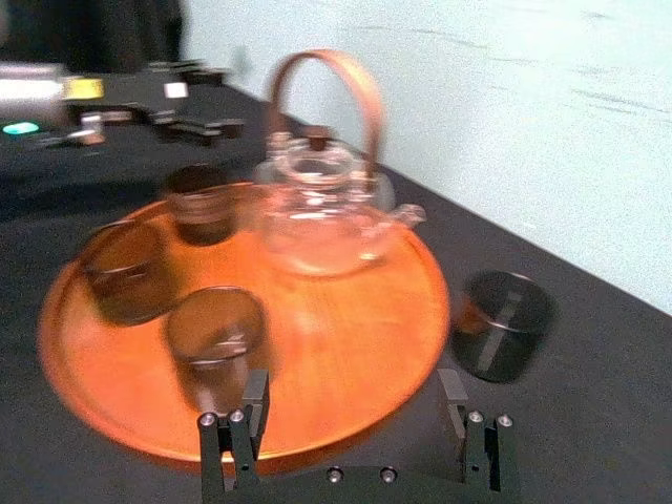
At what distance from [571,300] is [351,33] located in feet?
1.492

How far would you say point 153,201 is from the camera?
491mm

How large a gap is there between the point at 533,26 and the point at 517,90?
5.9cm

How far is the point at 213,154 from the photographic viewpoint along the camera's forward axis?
1.968 ft

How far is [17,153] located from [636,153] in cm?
73.8

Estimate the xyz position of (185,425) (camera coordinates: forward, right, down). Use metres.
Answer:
(0.265, -0.099, 0.108)

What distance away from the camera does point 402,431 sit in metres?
0.276

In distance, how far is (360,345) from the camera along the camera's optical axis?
1.072 feet

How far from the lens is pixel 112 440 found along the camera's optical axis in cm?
25.8

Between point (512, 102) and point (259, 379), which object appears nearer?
point (259, 379)

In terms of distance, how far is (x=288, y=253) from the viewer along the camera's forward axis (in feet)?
1.208

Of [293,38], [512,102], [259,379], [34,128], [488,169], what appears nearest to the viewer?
[259,379]

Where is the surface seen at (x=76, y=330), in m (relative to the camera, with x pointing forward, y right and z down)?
(0.322, -0.206, 0.056)

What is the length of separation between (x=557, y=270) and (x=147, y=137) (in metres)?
0.597

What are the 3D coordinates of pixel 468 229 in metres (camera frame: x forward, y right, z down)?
(0.481, 0.151, -0.034)

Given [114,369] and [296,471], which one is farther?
[114,369]

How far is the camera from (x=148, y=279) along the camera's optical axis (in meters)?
0.317

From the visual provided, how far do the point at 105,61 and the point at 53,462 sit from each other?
3.289ft

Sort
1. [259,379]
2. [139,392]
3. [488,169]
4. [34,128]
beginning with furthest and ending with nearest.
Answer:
[488,169] → [34,128] → [139,392] → [259,379]

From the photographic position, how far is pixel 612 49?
352 millimetres

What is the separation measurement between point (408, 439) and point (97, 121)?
1.219ft

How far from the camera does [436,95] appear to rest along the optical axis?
507 mm

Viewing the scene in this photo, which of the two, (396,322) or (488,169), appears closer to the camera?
(396,322)
